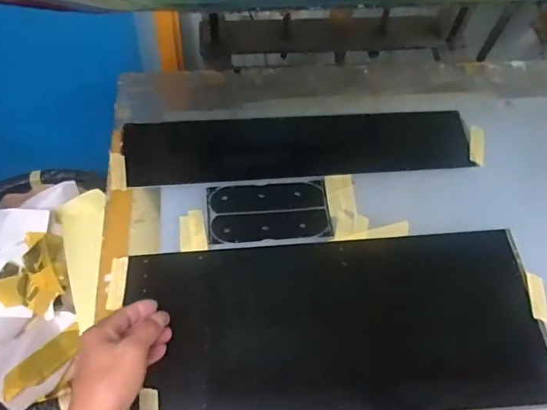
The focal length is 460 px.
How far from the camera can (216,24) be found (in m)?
0.90

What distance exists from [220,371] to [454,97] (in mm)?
539

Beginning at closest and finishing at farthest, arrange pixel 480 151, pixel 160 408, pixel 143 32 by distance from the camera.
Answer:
pixel 160 408 < pixel 480 151 < pixel 143 32

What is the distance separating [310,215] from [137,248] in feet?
0.77

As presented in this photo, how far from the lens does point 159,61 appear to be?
120.1 centimetres

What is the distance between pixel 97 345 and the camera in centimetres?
40.5

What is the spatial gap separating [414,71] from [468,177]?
20.7cm

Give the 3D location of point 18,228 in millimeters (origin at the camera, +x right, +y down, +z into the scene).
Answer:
(-499, 46, 877)

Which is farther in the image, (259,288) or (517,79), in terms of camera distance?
(517,79)

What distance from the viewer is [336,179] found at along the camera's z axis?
65.8cm

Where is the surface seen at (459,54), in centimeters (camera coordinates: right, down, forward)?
(38.6, -31.3, 98.2)

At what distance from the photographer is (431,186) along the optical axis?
26.64 inches

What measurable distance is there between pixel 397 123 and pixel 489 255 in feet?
0.82

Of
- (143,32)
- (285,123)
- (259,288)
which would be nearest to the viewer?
(259,288)

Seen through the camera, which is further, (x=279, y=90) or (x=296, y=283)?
(x=279, y=90)

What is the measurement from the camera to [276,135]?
0.80 m

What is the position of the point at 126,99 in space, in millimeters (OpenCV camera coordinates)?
(-226, -163, 697)

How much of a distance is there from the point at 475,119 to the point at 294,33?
0.43 m

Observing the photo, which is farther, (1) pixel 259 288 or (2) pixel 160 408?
(1) pixel 259 288

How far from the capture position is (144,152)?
0.80 m

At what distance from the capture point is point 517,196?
65.1cm

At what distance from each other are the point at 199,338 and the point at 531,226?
458 mm

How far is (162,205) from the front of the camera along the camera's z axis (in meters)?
0.63
